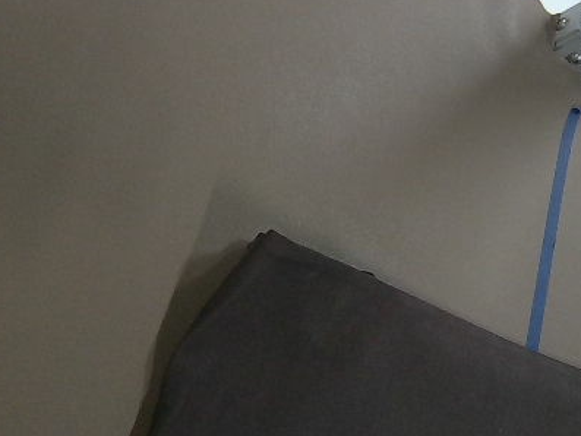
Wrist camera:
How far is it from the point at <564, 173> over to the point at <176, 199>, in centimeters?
That's roughly 26.0 centimeters.
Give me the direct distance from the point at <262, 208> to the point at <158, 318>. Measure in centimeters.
Roughly 6.9 centimeters.
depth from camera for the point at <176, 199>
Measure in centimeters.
Estimated at 30.1 centimeters.
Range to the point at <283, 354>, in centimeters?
Roughly 30.8 centimeters from the viewpoint.
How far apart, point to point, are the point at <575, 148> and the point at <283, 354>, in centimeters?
Close to 25.7 centimeters.
